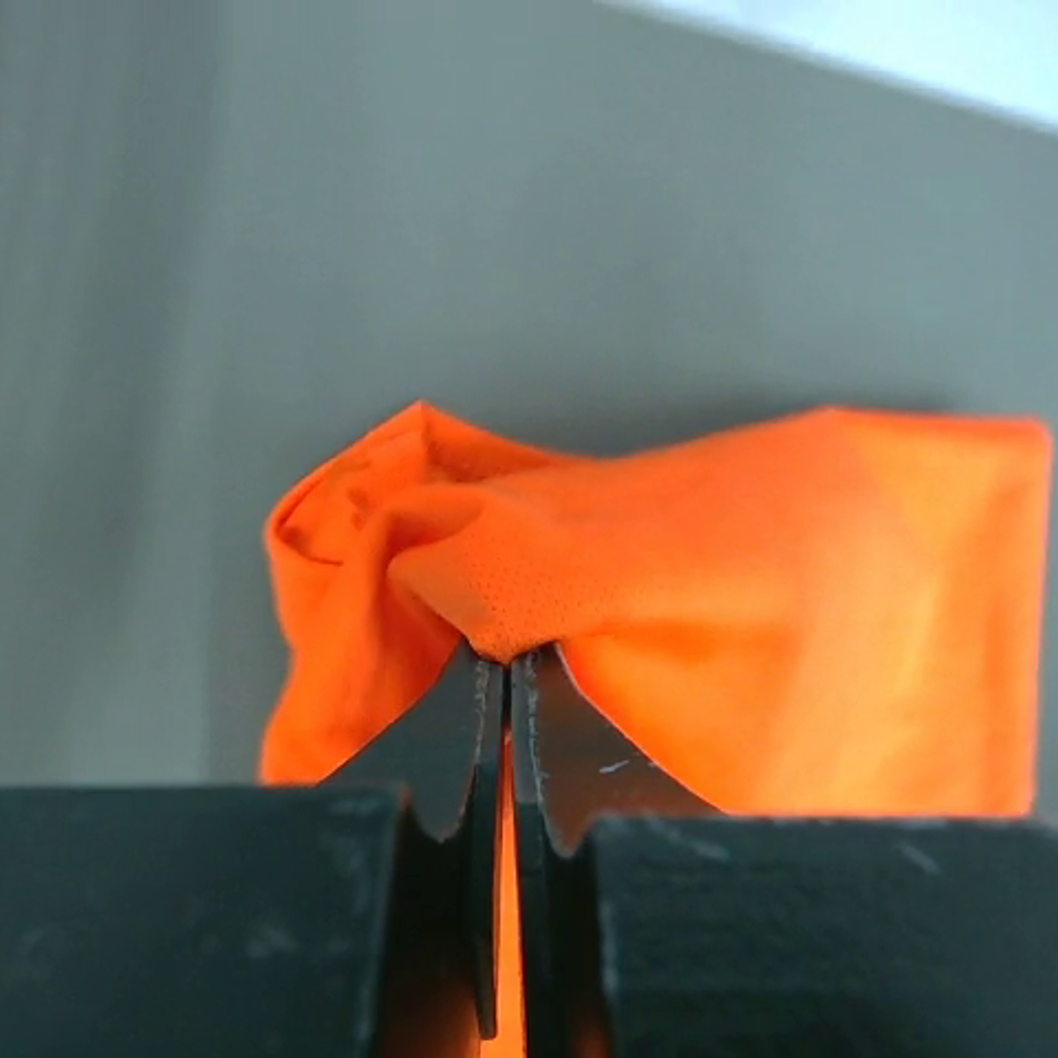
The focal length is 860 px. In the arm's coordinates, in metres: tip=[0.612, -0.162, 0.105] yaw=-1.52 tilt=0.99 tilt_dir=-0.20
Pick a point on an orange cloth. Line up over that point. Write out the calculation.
Orange cloth: at (792, 600)
Spot straight below the gripper: (409, 627)
Error right in the image ≈ 0.076 m
Error up in the image ≈ 0.007 m
Image right, in the arm's axes = (cos(yaw), sin(yaw)) = (cos(-1.52), sin(-1.52)) = (0.051, -0.999)
Image up, in the arm's axes = (-sin(yaw), cos(yaw)) = (0.999, 0.051)
Move = error right · image right + error up · image up = 0.076 · (0.051, -0.999) + 0.007 · (0.999, 0.051) = (0.011, -0.076) m
Target = tip + move = (0.612, -0.162) + (0.011, -0.076) = (0.623, -0.238) m
Distance to move = √(0.011² + (-0.076)²) = 0.077 m
Already lined up (within 0.02 m)? 0.077 ≥ 0.02, so no
